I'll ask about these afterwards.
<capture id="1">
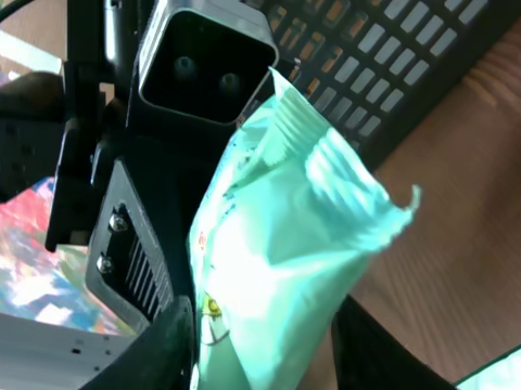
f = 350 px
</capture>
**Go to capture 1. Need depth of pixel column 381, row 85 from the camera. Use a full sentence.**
As far as I can tell, pixel column 381, row 85 is 379 mm from the camera.

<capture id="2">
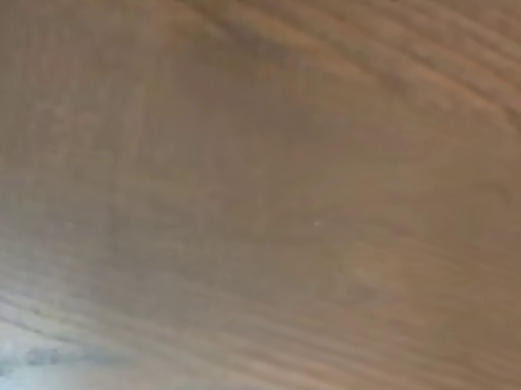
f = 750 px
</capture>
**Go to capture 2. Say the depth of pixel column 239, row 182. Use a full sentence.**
The distance between the camera and pixel column 239, row 182 comes out to 414 mm.

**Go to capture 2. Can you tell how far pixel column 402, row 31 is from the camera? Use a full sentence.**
From where the picture was taken, pixel column 402, row 31 is about 433 mm away.

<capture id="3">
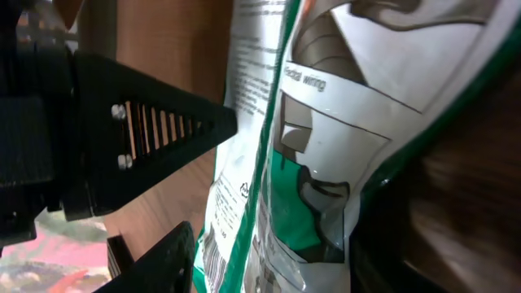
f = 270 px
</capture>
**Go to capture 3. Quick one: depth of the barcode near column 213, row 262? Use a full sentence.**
In camera coordinates, the barcode near column 213, row 262 has a depth of 154 mm.

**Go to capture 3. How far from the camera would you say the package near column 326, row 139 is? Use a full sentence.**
The distance between the lens and the package near column 326, row 139 is 77 mm.

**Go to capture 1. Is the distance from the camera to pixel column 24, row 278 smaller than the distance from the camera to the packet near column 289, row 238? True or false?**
false

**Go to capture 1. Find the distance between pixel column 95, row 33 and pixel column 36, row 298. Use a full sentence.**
Measured in 3D, the distance from pixel column 95, row 33 to pixel column 36, row 298 is 1217 mm.

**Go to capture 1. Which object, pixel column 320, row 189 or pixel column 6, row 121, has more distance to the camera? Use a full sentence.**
Of pixel column 320, row 189 and pixel column 6, row 121, the one sitting further away is pixel column 6, row 121.

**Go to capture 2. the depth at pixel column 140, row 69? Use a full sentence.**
The distance between the camera and pixel column 140, row 69 comes out to 405 mm.

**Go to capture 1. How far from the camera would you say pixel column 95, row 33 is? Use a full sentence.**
In camera coordinates, pixel column 95, row 33 has a depth of 189 mm.

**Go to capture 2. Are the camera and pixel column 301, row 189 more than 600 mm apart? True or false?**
false

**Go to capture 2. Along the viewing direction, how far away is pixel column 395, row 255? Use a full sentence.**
The depth at pixel column 395, row 255 is 430 mm.

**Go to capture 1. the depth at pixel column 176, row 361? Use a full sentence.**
From the lens, pixel column 176, row 361 is about 73 mm away.

